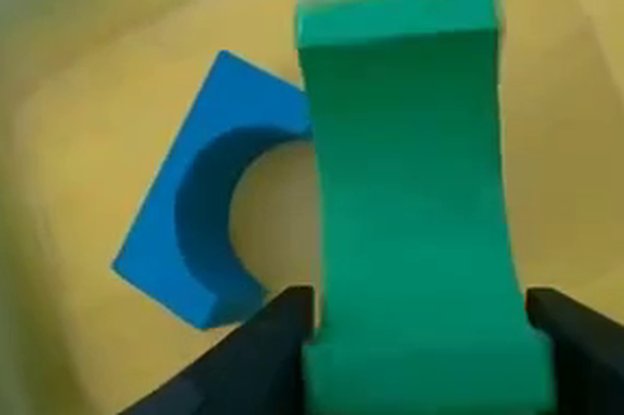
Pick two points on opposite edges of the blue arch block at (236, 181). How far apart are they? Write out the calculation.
True size ~ 5.7 cm
Opposite edges: (172, 310), (286, 82)
Size in pixels = sqrt((286 - 172)**2 + (310 - 82)**2) = 255 px
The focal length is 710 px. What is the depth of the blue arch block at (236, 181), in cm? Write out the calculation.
Depth = focal length * true size / size in pixels = 710 * 5.7 / 255 = 15.9 cm
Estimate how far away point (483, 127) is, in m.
0.096
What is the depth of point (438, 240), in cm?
9.4
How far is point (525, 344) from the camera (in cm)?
8.4
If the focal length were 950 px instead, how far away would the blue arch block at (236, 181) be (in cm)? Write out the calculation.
Depth = focal length * true size / size in pixels = 950 * 5.7 / 255 = 21.2 cm
